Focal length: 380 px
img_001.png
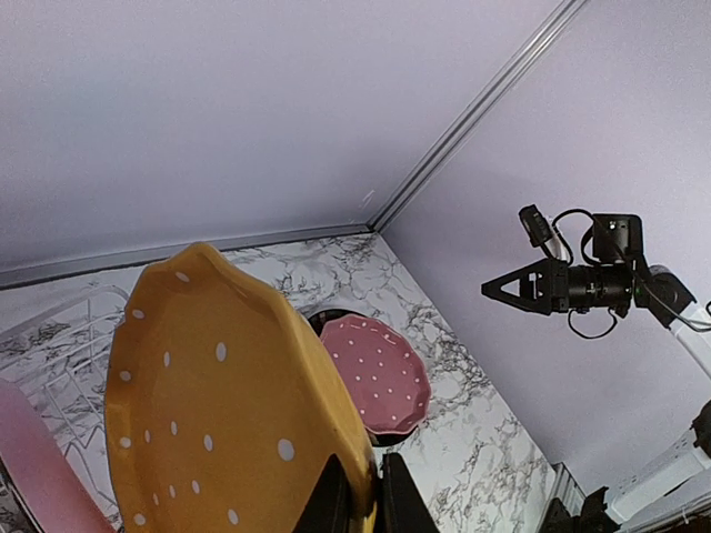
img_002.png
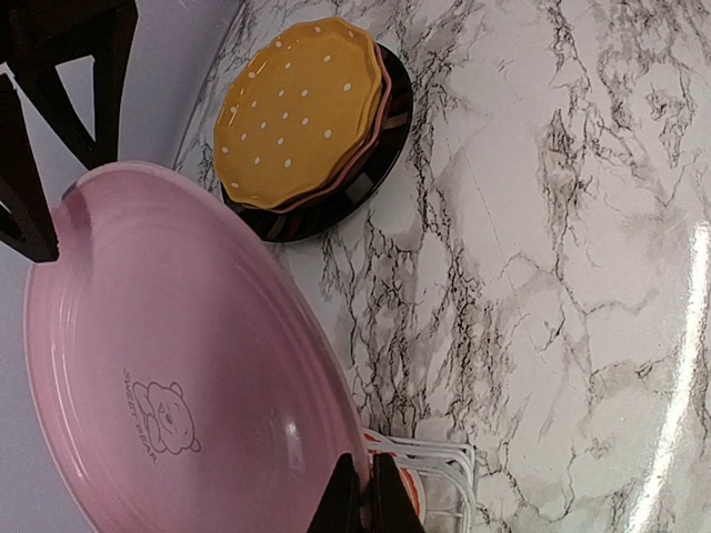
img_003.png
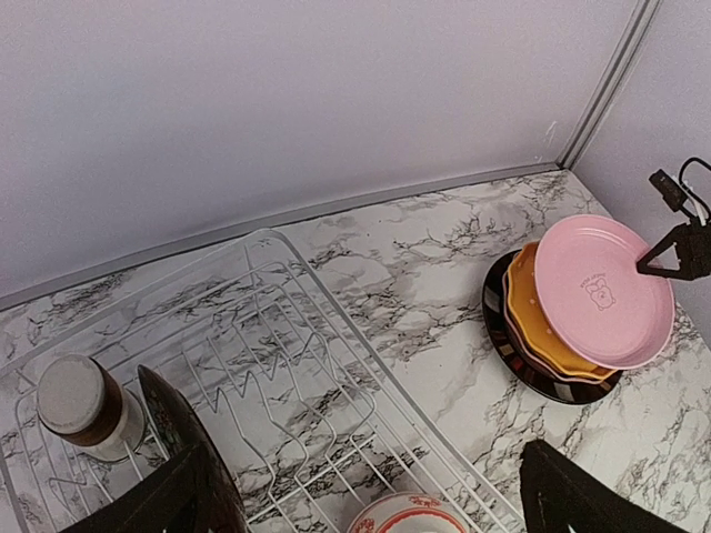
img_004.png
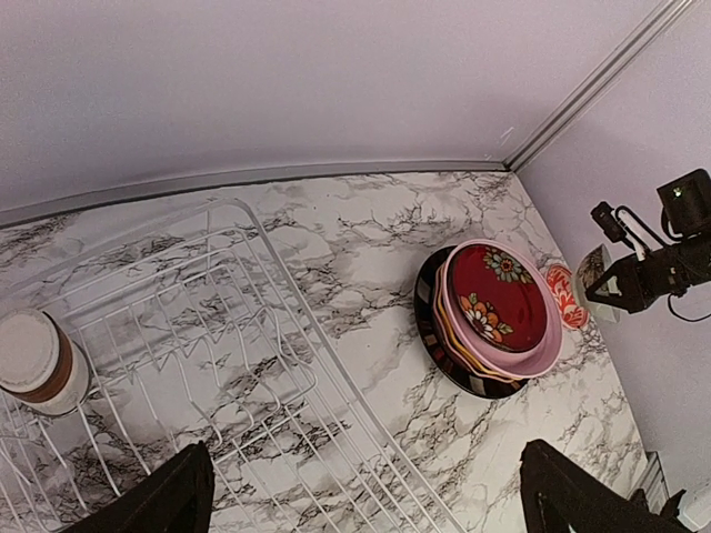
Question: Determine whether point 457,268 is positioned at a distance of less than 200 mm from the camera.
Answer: No.

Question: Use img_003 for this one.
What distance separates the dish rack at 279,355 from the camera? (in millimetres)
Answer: 374 mm.

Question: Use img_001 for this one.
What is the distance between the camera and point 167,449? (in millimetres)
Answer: 157 mm.

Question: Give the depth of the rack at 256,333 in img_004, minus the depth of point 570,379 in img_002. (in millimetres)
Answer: 166 mm.

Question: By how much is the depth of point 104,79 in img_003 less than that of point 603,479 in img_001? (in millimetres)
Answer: 380 mm.

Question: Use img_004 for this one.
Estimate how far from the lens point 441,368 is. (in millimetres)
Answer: 424 mm.

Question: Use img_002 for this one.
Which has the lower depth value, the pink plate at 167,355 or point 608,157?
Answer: The pink plate at 167,355.

